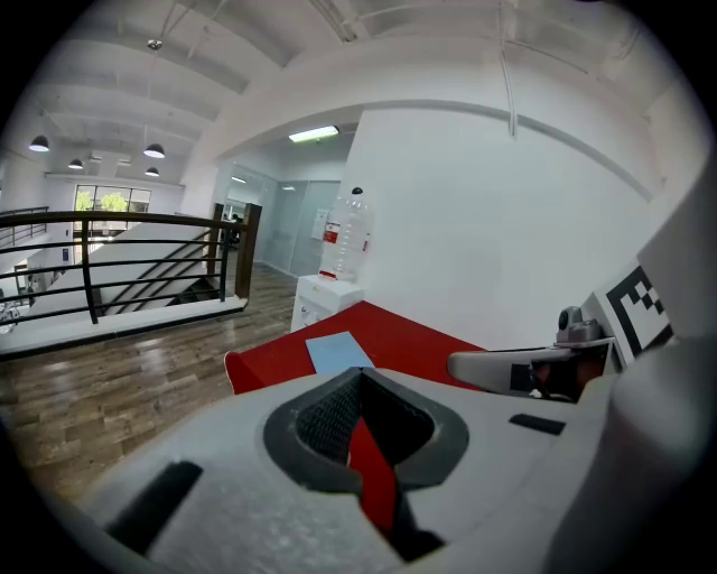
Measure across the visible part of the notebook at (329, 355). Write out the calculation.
True size ≈ 15.3 cm
Edge pixels: (311, 359), (362, 348)
Size in pixels = √((362 − 311)² + (359 − 348)²) = 52 px
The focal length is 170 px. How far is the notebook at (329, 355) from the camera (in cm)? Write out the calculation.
Depth = focal length × true size / size in pixels = 170 × 15.3 / 52 = 50.0 cm
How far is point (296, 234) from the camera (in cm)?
396.7
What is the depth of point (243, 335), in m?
1.468
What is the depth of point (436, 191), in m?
0.829
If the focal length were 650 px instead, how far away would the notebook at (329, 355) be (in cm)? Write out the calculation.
Depth = focal length × true size / size in pixels = 650 × 15.3 / 52 = 191.2 cm
